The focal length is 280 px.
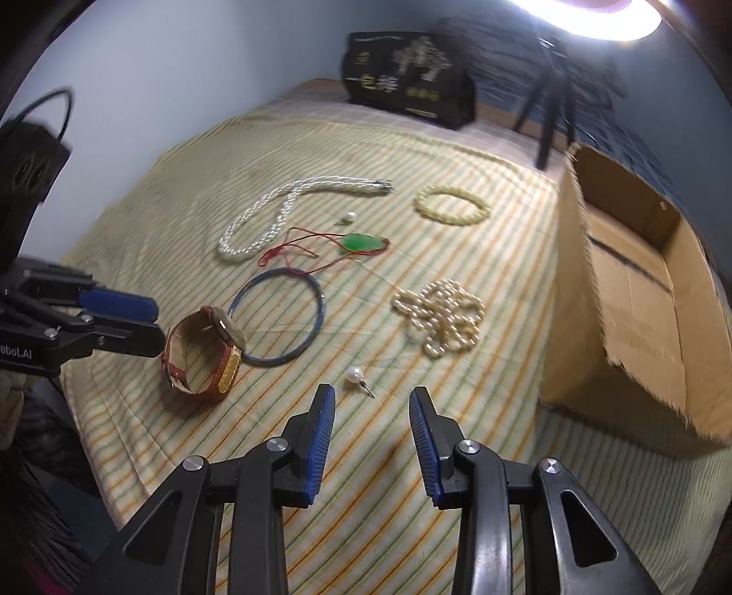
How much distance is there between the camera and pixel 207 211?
0.24 metres

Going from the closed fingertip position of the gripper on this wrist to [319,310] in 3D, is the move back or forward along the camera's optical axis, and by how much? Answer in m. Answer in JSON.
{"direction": "forward", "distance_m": 0.043}

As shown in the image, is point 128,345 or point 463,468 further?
point 128,345

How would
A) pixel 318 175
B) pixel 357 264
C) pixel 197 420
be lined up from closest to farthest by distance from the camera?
pixel 197 420, pixel 357 264, pixel 318 175

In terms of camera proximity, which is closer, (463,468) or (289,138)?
(463,468)

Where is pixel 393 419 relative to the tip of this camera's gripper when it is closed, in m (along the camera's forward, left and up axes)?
(0.007, -0.012, -0.015)

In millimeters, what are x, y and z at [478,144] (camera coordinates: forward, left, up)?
(291, -142, 222)

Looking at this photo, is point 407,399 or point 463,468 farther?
point 407,399

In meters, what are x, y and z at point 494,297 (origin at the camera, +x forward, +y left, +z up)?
(0.169, -0.082, 0.014)

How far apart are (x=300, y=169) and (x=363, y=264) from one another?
6.34 inches

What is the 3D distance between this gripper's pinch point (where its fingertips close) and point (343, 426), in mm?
24

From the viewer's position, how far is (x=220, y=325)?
148 mm

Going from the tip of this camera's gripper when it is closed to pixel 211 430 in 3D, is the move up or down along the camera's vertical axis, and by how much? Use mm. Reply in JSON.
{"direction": "down", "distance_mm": 28}

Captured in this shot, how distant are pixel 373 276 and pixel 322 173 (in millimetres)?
151

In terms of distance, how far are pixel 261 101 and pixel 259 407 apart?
62.5 cm

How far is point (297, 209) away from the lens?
0.752 feet

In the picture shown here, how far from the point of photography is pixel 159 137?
316 millimetres

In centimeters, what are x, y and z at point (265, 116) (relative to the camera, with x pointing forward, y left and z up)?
(37.3, 17.8, 35.1)

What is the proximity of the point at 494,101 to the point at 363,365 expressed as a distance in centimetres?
68.7

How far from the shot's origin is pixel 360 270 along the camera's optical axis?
18.6 cm

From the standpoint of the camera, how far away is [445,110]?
12.10 inches

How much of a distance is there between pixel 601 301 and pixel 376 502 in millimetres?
201

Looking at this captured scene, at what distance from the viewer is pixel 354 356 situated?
0.511 feet

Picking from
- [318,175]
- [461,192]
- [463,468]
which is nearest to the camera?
[463,468]

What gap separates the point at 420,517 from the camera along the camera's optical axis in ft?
0.36

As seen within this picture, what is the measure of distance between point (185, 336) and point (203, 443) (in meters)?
0.07

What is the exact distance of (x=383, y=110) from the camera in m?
0.36
